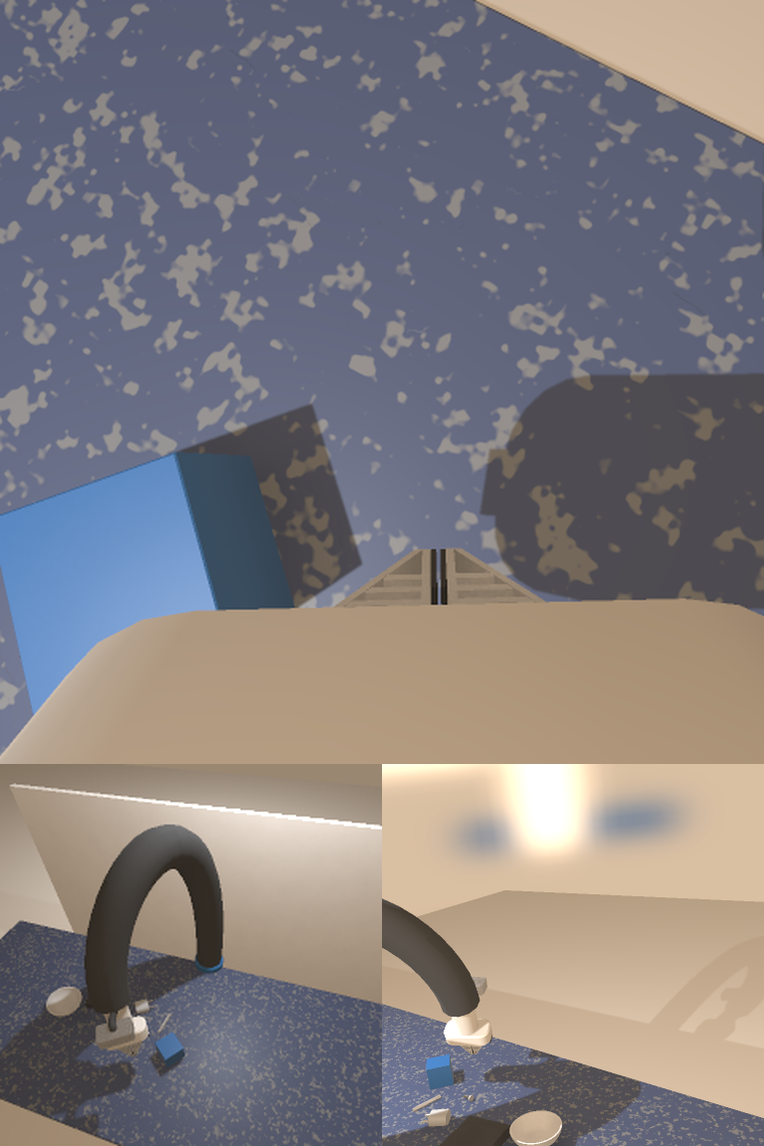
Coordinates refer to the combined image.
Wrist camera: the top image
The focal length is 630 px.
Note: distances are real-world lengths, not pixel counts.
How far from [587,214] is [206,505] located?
14.6 centimetres

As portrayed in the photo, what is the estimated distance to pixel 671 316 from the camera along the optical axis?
191 millimetres

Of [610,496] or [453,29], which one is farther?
[453,29]

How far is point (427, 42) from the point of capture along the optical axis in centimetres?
21.8

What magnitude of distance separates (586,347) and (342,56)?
13.2 cm

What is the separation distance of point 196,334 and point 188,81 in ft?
0.30

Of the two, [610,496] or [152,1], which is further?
[152,1]

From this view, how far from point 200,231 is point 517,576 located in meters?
0.15

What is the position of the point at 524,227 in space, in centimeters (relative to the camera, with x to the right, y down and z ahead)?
(4.7, -5.0, 20.3)

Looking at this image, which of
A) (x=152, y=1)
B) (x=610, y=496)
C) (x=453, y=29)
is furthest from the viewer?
(x=152, y=1)

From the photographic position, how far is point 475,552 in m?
0.19

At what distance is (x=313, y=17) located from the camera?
22.6cm

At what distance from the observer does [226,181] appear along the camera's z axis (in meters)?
0.22

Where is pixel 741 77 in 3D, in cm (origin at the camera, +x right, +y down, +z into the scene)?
(51.3, -43.4, 85.9)

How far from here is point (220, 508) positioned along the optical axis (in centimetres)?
17.2

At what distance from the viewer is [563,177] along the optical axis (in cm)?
20.3

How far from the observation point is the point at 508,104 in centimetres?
21.0
